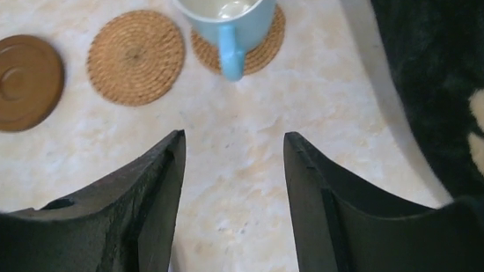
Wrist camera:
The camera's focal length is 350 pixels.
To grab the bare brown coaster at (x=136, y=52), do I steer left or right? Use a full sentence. Horizontally, the bare brown coaster at (x=136, y=52) is offset from the gripper to the left.
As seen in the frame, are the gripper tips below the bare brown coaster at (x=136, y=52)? Yes.
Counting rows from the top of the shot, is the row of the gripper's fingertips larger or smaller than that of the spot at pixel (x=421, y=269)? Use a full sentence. The row number is smaller for the gripper's fingertips.
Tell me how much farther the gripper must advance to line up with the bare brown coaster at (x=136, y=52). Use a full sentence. Along the gripper's pointing direction, the bare brown coaster at (x=136, y=52) lies ahead of the fingertips by 18.5 centimeters.
